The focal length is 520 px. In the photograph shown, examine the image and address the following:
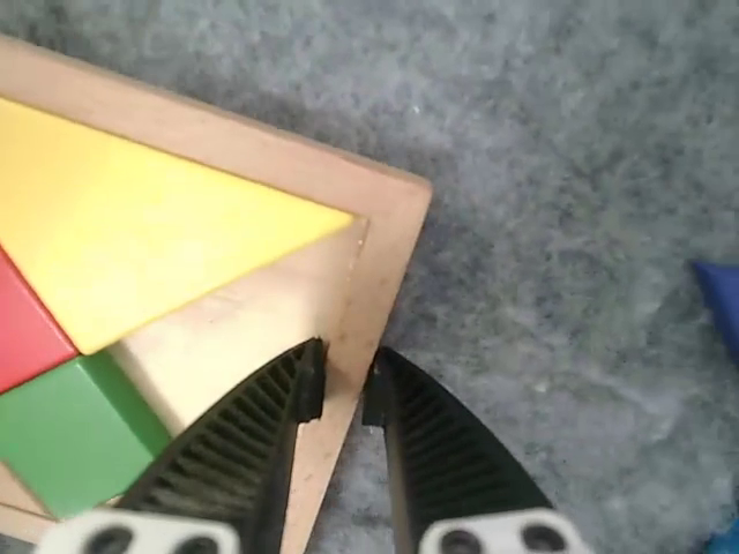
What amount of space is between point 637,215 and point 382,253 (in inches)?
2.24

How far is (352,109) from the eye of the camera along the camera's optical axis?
11.0 centimetres

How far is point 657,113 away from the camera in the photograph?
0.11m

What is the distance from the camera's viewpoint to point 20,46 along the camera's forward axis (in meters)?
0.10

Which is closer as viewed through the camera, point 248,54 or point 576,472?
point 248,54

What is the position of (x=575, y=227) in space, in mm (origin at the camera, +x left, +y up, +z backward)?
(-44, 11, -116)

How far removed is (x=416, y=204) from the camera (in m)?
0.11

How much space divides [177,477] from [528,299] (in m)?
0.08

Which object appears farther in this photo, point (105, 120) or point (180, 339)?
point (180, 339)

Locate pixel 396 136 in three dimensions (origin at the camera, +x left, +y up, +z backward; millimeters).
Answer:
(-4, 30, -111)

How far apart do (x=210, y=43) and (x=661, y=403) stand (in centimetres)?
13.4

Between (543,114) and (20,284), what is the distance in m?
0.12

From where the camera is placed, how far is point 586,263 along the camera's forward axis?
11.9 centimetres

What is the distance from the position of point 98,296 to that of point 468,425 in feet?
0.30

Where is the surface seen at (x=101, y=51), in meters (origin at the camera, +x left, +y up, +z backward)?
(0.058, 0.047, -0.108)

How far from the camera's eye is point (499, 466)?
90 mm

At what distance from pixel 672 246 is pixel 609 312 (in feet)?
0.07

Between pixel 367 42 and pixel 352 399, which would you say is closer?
pixel 367 42

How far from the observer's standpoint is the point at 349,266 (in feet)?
0.41

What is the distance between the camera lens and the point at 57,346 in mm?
127

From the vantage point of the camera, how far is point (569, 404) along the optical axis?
0.431ft
